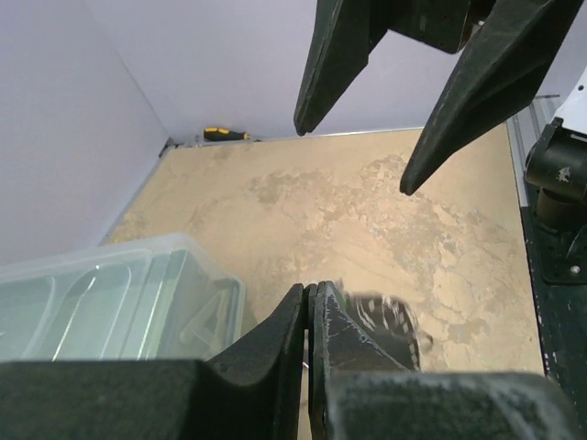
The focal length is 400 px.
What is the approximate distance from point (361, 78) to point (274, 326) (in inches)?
27.97

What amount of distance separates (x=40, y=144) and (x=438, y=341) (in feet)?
2.263

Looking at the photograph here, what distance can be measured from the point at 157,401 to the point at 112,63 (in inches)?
36.59

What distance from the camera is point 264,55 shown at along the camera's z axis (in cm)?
75.5

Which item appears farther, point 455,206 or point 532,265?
point 455,206

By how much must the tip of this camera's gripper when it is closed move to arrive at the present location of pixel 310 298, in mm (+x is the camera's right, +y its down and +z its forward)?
(-2, 0, -18)

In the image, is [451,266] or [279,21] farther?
[279,21]

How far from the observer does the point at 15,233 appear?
2.151 feet

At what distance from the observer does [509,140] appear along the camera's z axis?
24.59 inches

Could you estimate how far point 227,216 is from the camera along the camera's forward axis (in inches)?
27.85

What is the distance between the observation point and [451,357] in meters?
0.425

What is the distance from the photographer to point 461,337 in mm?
435

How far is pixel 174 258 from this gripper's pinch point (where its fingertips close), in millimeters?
249

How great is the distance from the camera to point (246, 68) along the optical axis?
78.7 cm

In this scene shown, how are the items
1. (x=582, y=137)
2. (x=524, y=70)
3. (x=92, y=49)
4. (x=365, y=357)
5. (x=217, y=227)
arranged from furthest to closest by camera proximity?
(x=92, y=49) > (x=217, y=227) > (x=582, y=137) > (x=524, y=70) > (x=365, y=357)

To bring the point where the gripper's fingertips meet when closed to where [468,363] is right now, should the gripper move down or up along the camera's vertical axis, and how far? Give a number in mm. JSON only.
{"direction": "down", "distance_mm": 134}

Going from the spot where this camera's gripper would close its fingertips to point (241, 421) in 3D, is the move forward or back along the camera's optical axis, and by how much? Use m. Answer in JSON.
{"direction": "back", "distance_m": 0.099}

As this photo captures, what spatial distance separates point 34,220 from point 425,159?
71.6 cm

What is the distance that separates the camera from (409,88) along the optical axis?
72.0 centimetres

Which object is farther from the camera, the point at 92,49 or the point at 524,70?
the point at 92,49

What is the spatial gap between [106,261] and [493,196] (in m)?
0.504

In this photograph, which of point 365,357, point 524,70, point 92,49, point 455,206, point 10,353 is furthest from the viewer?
point 92,49

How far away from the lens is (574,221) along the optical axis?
17.10 inches

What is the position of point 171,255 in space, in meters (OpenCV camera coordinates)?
(-0.109, 0.032, 0.369)

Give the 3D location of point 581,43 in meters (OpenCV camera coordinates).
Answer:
(0.462, -0.283, 0.582)

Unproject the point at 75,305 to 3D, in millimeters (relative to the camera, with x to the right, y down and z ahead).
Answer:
(-181, 72, 348)

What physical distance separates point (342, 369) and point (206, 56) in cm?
82.0
